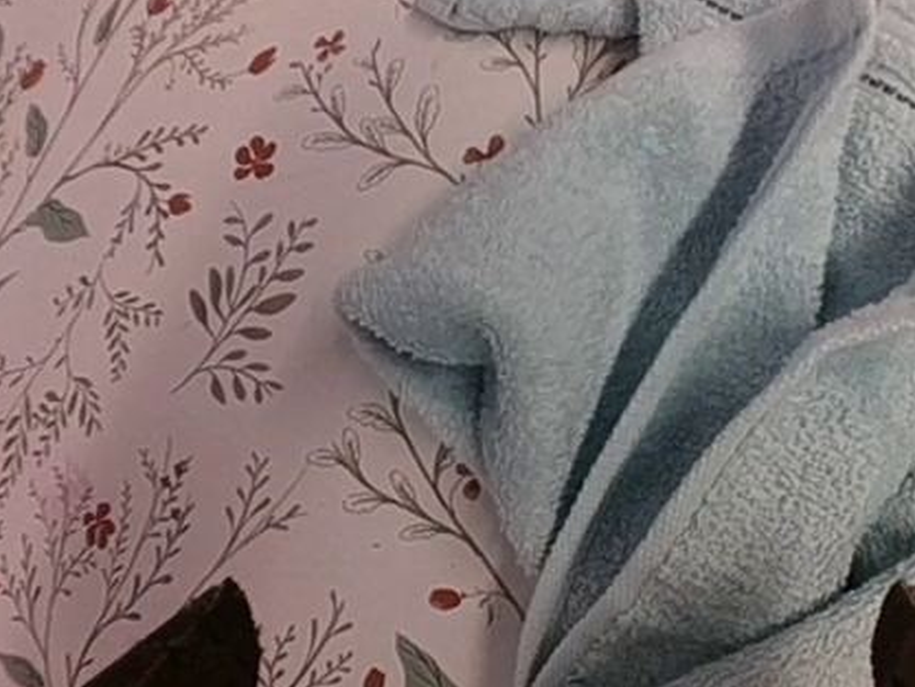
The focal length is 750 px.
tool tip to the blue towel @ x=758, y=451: 0.05m
